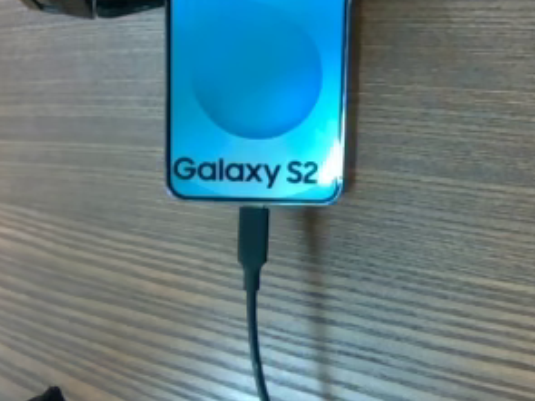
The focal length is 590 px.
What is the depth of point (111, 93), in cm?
30.5
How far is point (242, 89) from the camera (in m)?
0.215
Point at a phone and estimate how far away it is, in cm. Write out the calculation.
Pixel: (260, 28)
Edge pixels: (168, 40), (347, 46)
Span in the image = sqrt((347 - 168)**2 + (46 - 40)**2) = 179 px
Real span ~ 6.6 cm
Depth = focal length * real span / span in the image = 590 * 6.6 / 179 = 21.8 cm
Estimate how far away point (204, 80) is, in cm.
21.6
